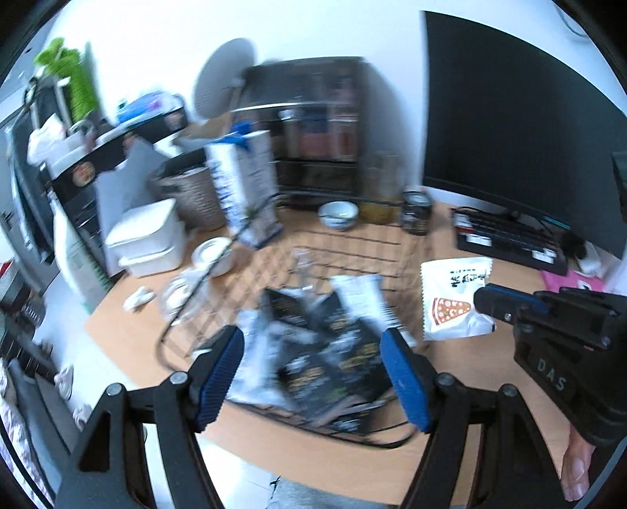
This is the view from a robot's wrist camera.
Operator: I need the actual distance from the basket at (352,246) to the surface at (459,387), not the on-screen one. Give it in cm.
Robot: 36.1 centimeters
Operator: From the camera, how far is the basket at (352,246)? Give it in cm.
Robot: 41.6 centimeters
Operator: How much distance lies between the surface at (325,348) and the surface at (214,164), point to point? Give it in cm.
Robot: 31.7 centimeters
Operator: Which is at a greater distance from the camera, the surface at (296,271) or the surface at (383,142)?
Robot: the surface at (383,142)
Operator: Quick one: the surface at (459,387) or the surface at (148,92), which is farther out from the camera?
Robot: the surface at (148,92)
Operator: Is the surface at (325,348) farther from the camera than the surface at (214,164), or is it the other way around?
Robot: the surface at (214,164)
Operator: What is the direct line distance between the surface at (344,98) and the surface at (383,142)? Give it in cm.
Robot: 17.3 centimeters
